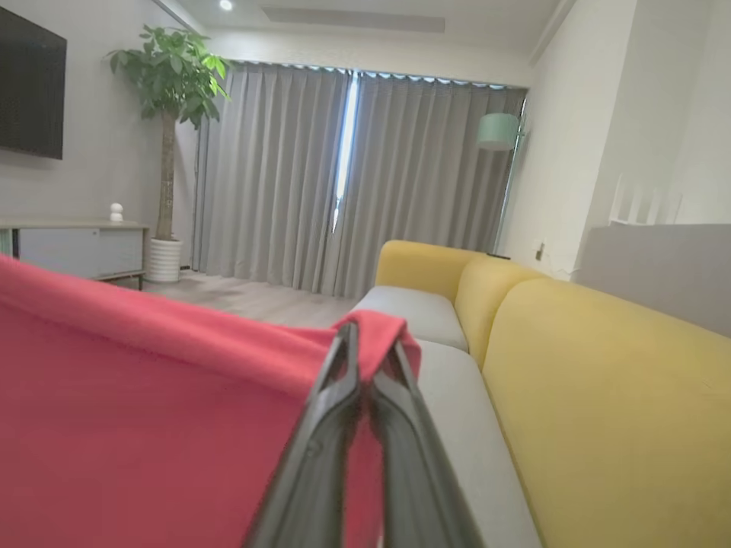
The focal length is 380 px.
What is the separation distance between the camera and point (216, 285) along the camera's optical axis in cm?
334.9

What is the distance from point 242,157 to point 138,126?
0.923 metres

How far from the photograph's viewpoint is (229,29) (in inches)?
140.79

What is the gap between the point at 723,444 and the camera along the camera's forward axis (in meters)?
0.342

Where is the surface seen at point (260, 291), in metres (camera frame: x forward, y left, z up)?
(3.424, 0.968, -0.160)

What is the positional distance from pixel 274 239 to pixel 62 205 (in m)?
1.712

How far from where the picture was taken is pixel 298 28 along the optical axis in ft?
11.367

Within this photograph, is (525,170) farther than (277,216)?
No

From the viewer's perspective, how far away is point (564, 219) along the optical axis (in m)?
1.745

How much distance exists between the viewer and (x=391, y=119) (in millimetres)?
3455

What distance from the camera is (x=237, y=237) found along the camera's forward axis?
12.455 ft

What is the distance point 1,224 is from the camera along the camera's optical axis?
174.5cm

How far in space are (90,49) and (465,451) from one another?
3244 mm

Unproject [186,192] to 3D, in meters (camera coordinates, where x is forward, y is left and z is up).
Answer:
(3.636, 1.722, 0.783)

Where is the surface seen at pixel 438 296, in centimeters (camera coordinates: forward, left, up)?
(242.8, -47.5, -14.8)

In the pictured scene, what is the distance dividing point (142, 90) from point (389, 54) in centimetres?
202.0

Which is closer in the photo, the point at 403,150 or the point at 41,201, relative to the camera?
the point at 41,201

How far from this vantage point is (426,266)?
2.646m

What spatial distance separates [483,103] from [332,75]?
4.469 ft

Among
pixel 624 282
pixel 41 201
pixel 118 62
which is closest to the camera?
pixel 624 282

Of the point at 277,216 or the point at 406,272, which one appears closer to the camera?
the point at 406,272

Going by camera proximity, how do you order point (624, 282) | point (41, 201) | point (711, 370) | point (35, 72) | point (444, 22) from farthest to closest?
point (444, 22), point (41, 201), point (35, 72), point (624, 282), point (711, 370)

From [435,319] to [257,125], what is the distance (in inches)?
110.61
